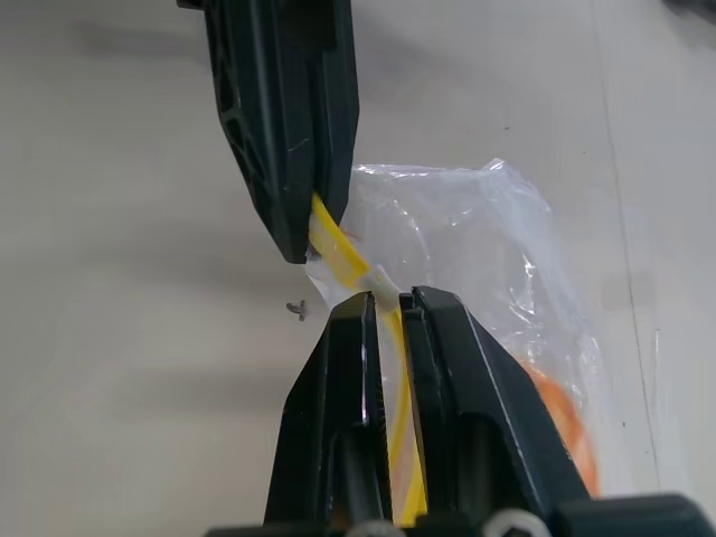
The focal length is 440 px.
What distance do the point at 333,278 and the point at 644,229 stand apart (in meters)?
0.254

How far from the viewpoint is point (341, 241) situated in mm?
102

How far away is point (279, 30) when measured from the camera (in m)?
0.087

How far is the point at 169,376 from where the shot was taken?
0.434ft

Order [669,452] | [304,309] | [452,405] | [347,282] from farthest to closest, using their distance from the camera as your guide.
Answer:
[669,452], [304,309], [347,282], [452,405]

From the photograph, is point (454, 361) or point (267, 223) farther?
point (267, 223)

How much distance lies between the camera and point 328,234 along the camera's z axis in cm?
10.5

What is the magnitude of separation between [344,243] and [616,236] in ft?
0.720

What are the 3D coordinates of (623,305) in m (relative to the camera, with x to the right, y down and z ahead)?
(0.151, 0.022, 0.238)

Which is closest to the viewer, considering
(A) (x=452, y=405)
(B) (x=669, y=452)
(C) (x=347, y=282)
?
(A) (x=452, y=405)

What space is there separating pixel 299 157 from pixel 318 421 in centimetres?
5.9

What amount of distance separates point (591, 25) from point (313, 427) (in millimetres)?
365

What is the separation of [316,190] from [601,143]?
0.243 m

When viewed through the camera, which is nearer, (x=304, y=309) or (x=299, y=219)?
(x=299, y=219)

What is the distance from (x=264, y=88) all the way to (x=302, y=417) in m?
0.065

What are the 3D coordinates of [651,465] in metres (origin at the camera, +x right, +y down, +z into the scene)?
(0.149, 0.099, 0.213)

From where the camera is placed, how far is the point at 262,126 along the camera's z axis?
0.097m

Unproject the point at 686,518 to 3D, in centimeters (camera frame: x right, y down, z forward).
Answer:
(3.7, 2.8, 4.7)

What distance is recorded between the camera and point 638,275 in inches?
9.98

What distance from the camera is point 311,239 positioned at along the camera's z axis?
11.1 centimetres

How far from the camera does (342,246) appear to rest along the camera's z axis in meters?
0.100

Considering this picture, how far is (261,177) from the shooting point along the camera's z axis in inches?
3.89

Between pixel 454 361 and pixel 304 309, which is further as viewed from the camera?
pixel 304 309
